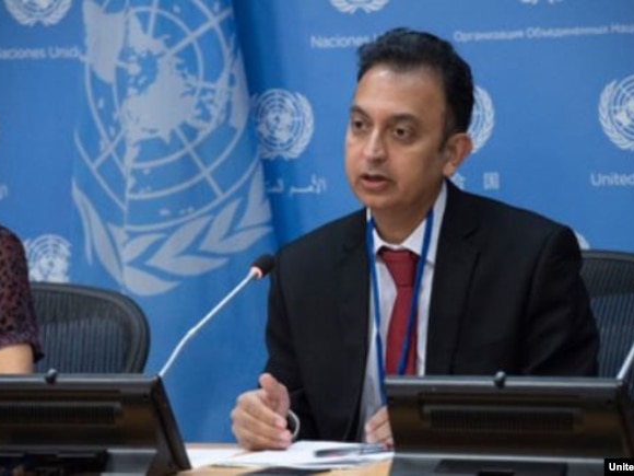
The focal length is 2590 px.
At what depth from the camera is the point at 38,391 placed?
459 cm

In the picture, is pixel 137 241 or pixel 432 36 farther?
pixel 137 241

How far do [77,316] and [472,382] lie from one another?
2303 mm

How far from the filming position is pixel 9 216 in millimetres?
8824

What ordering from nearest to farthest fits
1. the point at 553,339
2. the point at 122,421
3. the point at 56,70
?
the point at 122,421, the point at 553,339, the point at 56,70

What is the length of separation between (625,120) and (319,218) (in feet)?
3.63

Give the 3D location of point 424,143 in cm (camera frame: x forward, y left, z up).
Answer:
(608, -25, 22)

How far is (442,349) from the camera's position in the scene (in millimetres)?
5783

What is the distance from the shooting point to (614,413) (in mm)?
4036

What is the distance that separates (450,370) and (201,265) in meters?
1.85

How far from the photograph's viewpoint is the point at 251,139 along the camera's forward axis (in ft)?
25.2

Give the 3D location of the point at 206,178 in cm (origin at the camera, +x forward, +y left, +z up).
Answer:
(752, 32, 17)

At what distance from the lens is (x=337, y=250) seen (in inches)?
245

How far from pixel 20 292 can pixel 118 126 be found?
163cm

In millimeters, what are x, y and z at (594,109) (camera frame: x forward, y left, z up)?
(7424, -794, 367)

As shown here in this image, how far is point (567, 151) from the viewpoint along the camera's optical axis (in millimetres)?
7444

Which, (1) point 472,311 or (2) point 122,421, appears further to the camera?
(1) point 472,311

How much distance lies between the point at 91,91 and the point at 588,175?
1503mm

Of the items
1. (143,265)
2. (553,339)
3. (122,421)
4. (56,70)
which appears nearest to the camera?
(122,421)

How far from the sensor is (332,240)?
6288 millimetres

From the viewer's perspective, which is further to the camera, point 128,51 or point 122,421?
point 128,51

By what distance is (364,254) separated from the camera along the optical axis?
20.1 ft

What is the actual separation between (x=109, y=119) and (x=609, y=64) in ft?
4.85
